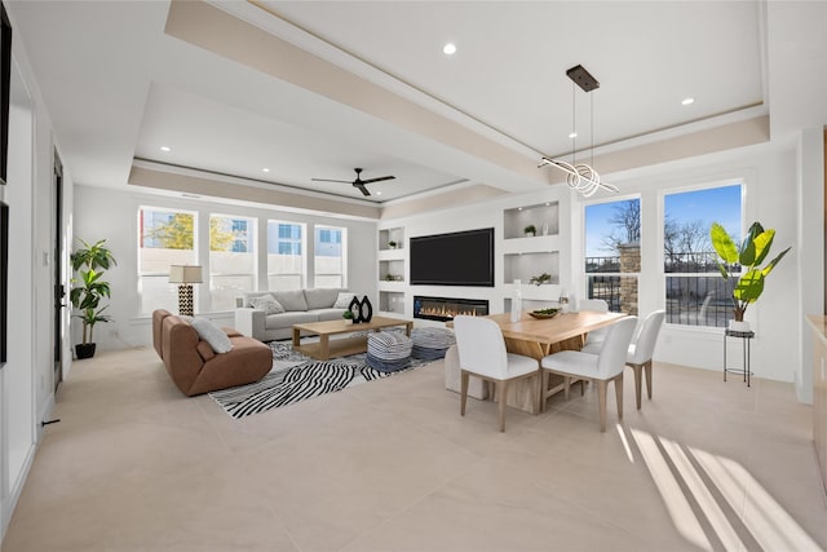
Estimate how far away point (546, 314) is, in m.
3.611
